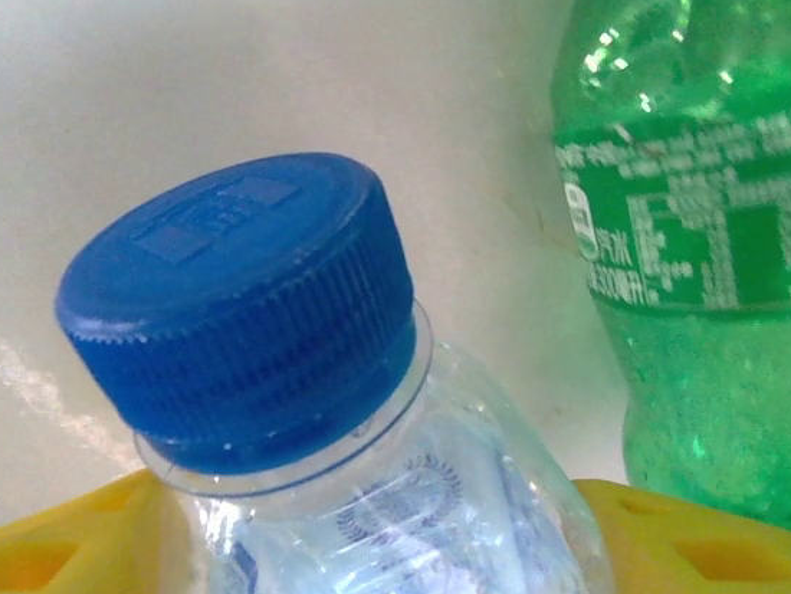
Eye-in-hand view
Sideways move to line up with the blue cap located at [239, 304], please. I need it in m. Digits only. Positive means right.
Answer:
-0.016
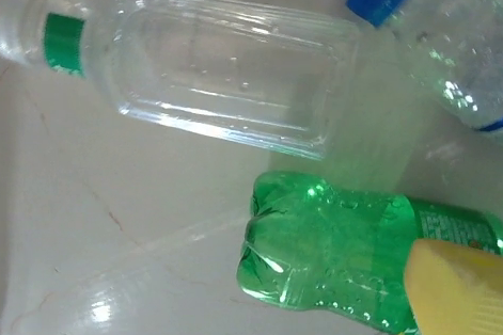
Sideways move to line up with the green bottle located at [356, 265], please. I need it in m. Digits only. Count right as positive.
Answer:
0.066
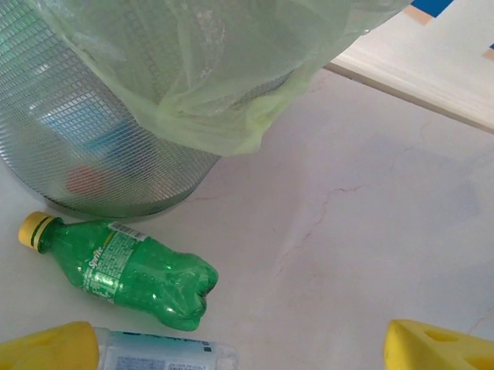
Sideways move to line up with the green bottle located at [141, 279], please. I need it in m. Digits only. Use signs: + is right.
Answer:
-0.072
